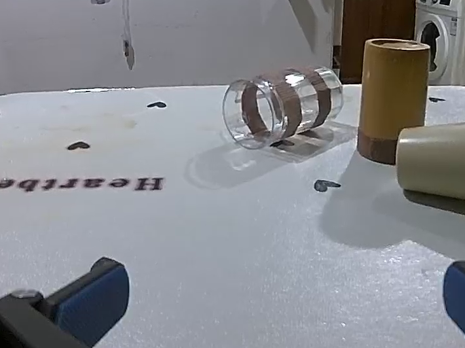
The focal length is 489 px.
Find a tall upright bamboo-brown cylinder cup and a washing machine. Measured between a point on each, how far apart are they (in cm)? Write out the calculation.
Tall upright bamboo-brown cylinder cup: at (393, 99), depth ≈ 47.1 cm
Washing machine: at (438, 32), depth ≈ 287.6 cm
Gap across the image ≈ 104.2 cm
Depth gap = 287.6 - 47.1 = 240.5 cm
Distance = √(gap across the image² + depth gap²) = √(104.2² + 240.5²) = 262.1 cm
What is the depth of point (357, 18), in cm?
341.2
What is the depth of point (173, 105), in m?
0.662
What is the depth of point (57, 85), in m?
1.283
